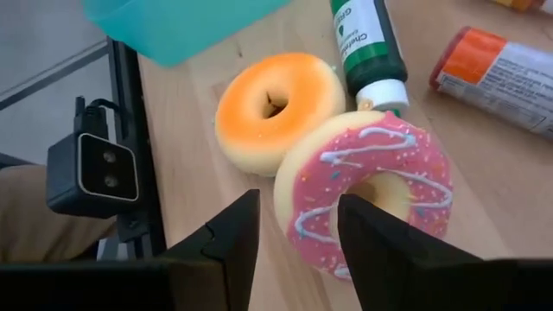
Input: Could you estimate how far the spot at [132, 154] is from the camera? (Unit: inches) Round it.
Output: Its depth is about 8 in.
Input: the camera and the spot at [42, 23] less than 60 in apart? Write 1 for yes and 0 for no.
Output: 0
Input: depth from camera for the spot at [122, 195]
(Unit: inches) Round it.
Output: I'd say 7 in.
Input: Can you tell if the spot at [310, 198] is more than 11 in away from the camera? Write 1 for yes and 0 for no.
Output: 0
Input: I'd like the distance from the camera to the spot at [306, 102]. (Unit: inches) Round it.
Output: It's about 6 in away.
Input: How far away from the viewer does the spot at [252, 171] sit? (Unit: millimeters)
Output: 168 mm, roughly.
